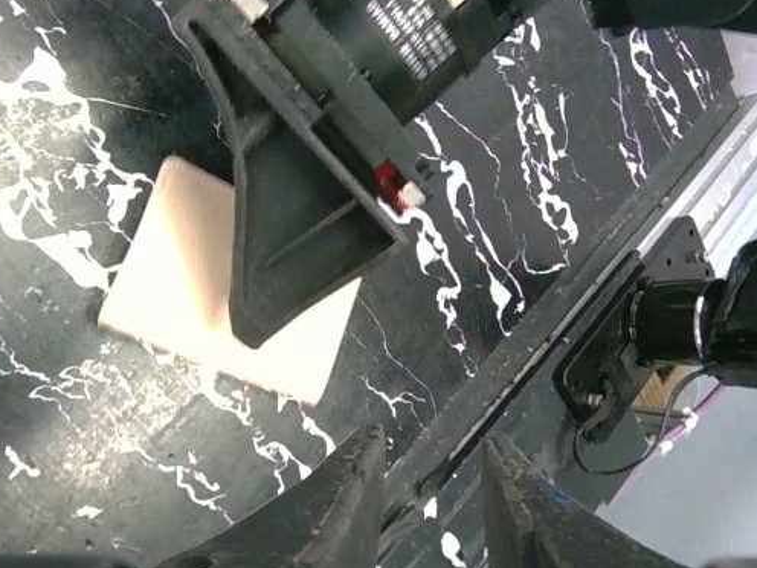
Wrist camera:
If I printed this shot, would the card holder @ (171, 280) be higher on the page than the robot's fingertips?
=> yep
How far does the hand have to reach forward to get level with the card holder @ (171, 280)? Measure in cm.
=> 12.8 centimeters
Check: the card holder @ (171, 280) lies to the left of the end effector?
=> yep
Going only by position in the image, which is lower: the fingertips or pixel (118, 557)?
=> pixel (118, 557)
